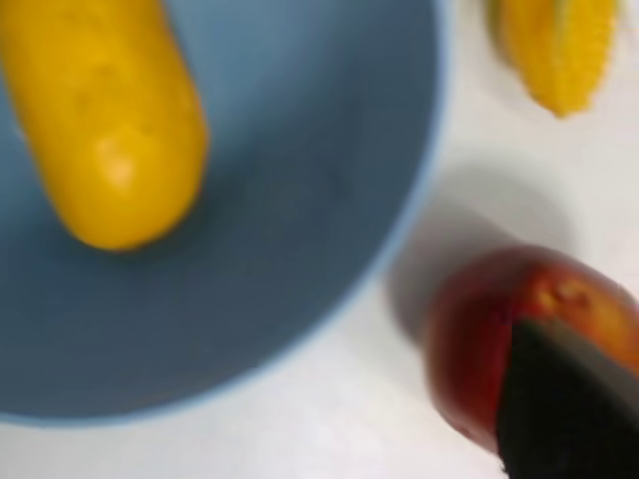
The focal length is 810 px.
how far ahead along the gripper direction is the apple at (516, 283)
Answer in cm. Around 13.7 centimetres to go.
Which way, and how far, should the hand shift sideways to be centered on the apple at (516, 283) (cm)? My estimate is 10.3 centimetres right.
